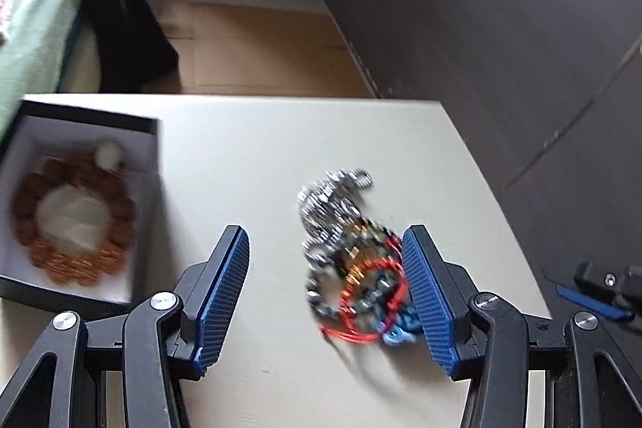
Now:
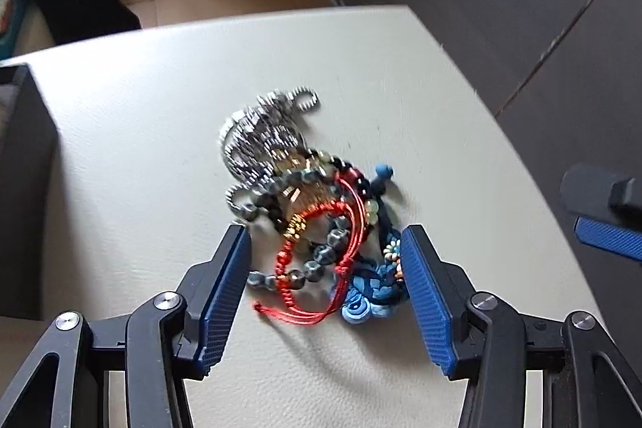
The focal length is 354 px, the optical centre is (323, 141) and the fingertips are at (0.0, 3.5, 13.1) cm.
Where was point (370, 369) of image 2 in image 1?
[398, 379]
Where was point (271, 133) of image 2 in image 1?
[339, 204]
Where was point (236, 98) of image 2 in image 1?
[310, 171]
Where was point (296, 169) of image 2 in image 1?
[358, 234]
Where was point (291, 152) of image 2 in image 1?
[354, 220]
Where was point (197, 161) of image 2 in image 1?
[279, 218]
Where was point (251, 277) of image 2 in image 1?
[320, 306]
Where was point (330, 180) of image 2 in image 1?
[382, 244]
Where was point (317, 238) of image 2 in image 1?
[369, 284]
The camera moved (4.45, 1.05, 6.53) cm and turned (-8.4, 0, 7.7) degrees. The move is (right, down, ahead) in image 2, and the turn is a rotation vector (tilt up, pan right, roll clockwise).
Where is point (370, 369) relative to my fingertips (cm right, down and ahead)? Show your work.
In image 1: (398, 379)
Lens distortion: too large to triangulate
Depth by eye ≈ 14.4 cm
Right of the camera ≈ 2.3 cm
Down from the camera ≈ 11.0 cm
From the fingertips = (right, down, depth) - fingertips = (2.3, 11.0, 14.4) - (0.0, 3.5, 13.1) = (2.3, 7.5, 1.3) cm
If I closed now, would that point be between the fingertips? no
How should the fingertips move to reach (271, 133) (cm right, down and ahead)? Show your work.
In image 1: (339, 204)
Lens distortion: small
With the camera's turn undone = (339, 204) rotated by (8.4, 0, -7.7) degrees = (343, 149)
Parallax in x = 343 - 271 = 72 px
Pixels from centre = 343 - 323 = 20 px
Depth = (focal length * move right - pixels from centre * move ahead) / parallax = (354 * 4.45 - 20 * 6.53) / 72 = (1575.3 - 130.6) / 72 = 1444.7 / 72 = 20.1 cm
Right of the camera = (x - centre x) * depth / focal length = (271 - 323) * 20.1 / 354 = -3.0 cm
Down from the camera = (y - centre y) * depth / focal length = (133 - 141) * 20.1 / 354 = -0.5 cm
From the fingertips = (right, down, depth) - fingertips = (-3.0, -0.5, 20.1) - (0.0, 3.5, 13.1) = (-3.0, -4.0, 7.0) cm
If I closed now, would that point be between the fingertips? no
